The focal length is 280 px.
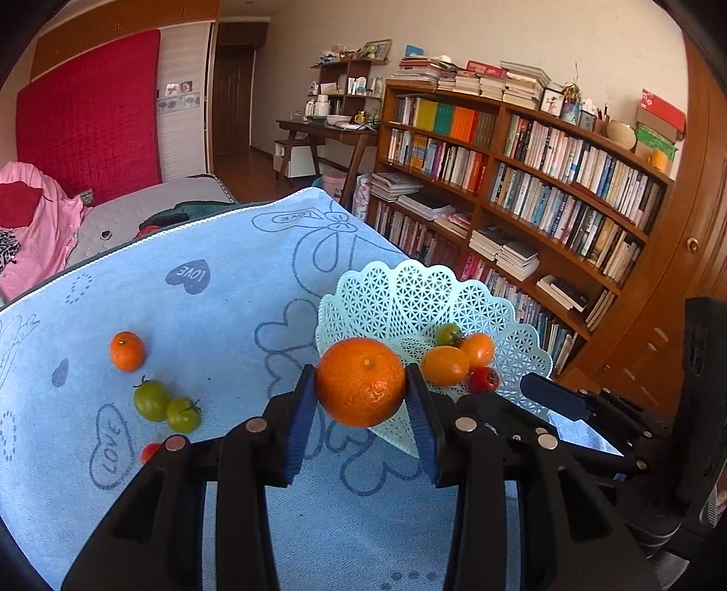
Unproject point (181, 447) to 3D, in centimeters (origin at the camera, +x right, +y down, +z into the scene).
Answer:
(-5.3, 4.3, 6.1)

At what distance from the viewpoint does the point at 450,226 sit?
57.69 inches

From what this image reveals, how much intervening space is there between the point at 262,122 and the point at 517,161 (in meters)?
4.304

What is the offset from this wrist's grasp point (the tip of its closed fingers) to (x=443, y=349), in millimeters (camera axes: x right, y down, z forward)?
(73, 9, 106)

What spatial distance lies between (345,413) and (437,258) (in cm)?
163.0

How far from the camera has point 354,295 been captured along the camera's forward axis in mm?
264

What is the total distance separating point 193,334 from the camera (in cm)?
25.1

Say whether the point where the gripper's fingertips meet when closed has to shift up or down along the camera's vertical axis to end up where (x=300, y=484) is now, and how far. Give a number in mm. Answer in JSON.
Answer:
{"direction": "down", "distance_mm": 100}

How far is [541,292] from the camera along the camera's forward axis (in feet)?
3.786

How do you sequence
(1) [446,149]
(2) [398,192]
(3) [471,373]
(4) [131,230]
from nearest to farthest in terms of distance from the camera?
(3) [471,373] < (4) [131,230] < (1) [446,149] < (2) [398,192]

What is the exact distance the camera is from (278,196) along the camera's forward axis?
8.239 ft

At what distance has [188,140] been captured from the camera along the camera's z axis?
7.608 feet

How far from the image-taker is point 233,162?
3.515m

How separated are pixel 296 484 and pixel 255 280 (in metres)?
0.233

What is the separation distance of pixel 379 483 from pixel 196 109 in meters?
3.549

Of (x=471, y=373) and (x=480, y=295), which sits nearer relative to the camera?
(x=471, y=373)

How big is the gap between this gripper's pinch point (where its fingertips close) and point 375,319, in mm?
150

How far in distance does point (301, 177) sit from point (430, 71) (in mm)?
1945

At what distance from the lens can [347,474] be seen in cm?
17.9

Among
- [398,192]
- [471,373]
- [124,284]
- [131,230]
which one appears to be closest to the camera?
[471,373]

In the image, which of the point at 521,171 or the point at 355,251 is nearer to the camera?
the point at 355,251

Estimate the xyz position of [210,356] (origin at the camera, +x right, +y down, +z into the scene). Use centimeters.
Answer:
(-14.4, 5.4, 23.7)

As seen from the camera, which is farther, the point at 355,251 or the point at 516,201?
the point at 516,201

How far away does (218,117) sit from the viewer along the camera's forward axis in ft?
12.355

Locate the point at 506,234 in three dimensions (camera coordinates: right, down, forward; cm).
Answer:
(78.0, -34.9, 132.2)

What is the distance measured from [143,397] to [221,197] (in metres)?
1.577

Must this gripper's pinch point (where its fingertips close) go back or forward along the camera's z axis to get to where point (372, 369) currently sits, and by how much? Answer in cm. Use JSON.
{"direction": "back", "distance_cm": 2.2}
